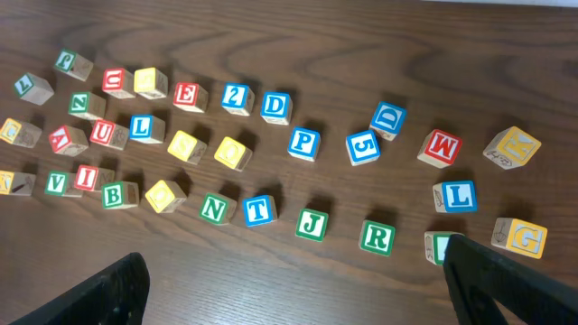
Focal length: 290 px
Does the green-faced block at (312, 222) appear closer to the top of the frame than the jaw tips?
Yes.
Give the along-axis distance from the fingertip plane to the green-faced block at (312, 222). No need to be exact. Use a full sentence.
Measured along the approach axis, the fingertips are short of the green-faced block at (312, 222) by 19 centimeters.
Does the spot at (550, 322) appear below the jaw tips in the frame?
Yes.
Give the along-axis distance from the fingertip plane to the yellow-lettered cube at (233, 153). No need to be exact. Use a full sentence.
Measured along the approach axis, the fingertips are short of the yellow-lettered cube at (233, 153) by 24 centimeters.
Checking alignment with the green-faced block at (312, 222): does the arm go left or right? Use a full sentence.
The side of the gripper that the green-faced block at (312, 222) is on is the right.
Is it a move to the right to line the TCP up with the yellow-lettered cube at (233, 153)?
No
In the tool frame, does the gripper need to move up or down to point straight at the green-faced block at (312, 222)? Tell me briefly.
Go down.
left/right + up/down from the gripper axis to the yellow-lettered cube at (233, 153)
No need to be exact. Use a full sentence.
Move the gripper 6 centimeters to the left and 6 centimeters down.
